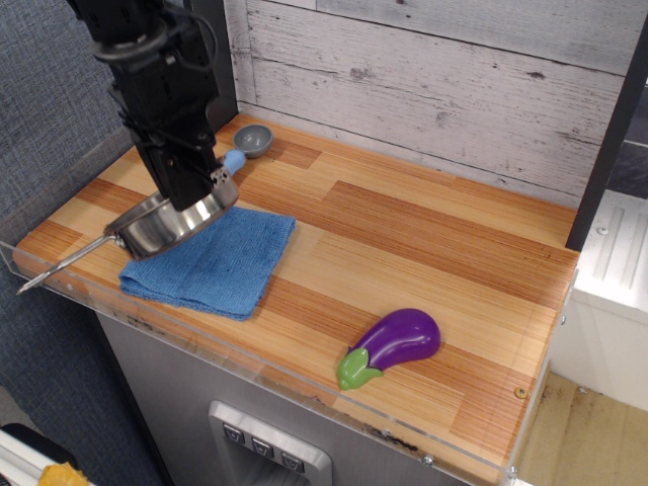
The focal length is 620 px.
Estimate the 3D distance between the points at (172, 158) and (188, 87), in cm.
4.0
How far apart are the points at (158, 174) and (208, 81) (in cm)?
6.8
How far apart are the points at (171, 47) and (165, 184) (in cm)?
8.4
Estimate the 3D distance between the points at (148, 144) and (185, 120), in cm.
4.0
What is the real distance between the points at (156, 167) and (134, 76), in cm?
7.1
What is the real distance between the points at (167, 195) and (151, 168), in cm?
2.4
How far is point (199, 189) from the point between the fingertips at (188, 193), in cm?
1.3
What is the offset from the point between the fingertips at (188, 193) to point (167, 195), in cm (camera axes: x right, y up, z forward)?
-1.3, -0.2, -0.3
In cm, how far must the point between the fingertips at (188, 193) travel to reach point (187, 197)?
1.4
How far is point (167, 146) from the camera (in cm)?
34.8
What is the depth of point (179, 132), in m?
0.330
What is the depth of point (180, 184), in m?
0.363
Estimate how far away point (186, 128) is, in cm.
33.2
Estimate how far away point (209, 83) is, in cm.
34.9
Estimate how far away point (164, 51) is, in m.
0.321
